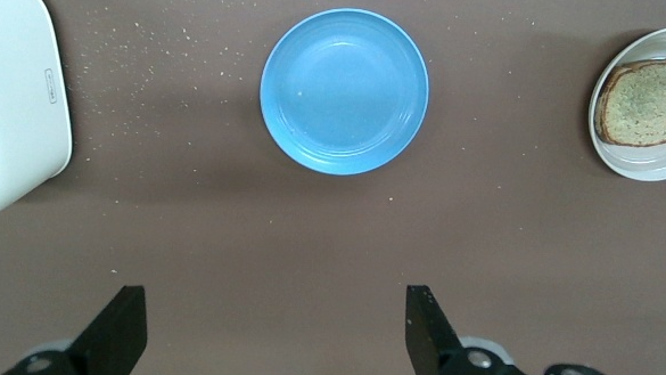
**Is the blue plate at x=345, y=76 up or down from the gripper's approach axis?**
up

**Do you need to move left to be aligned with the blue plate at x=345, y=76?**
nope

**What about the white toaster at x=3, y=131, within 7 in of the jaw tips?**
nope

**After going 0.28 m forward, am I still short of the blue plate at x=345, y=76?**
yep

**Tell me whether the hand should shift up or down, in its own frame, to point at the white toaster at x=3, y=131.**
up

